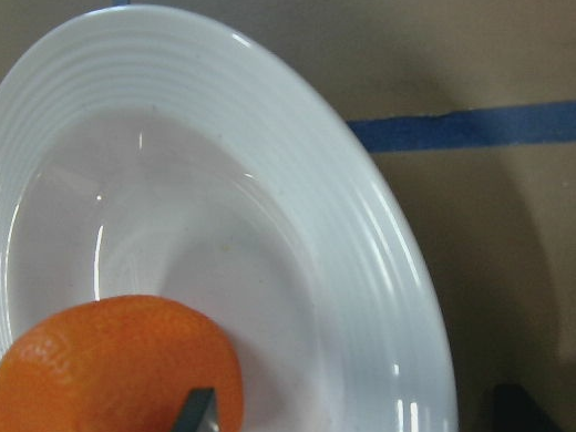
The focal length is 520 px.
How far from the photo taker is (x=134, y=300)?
0.177 meters

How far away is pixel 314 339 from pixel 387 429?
0.143 ft

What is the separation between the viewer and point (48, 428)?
0.140m

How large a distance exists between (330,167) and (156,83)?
6.6cm

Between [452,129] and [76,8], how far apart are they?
16.9cm

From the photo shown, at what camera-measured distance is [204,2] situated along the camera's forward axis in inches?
7.11

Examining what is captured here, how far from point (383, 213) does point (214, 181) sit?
0.070m

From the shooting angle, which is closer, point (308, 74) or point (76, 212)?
point (308, 74)

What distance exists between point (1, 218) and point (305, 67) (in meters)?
0.144

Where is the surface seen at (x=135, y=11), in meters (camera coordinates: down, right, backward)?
(-0.060, -0.044, -0.153)

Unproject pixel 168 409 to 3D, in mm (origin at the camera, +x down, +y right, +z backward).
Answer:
(55, -34, -149)

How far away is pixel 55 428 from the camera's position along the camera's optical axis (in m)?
0.138

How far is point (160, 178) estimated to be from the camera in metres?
0.183

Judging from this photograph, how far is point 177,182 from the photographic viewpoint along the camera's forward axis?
0.588 feet

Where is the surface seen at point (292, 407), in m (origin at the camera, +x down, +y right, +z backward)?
(0.067, 0.002, -0.180)

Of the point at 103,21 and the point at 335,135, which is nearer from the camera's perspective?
the point at 335,135

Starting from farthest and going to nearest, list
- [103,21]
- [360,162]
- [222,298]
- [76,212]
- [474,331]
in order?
[76,212]
[222,298]
[103,21]
[474,331]
[360,162]

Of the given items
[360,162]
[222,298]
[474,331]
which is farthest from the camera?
[222,298]

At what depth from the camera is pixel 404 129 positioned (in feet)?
0.473

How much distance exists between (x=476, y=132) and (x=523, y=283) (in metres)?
0.041

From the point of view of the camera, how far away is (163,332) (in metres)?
0.162

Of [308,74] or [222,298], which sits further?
[222,298]

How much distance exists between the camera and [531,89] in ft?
0.408
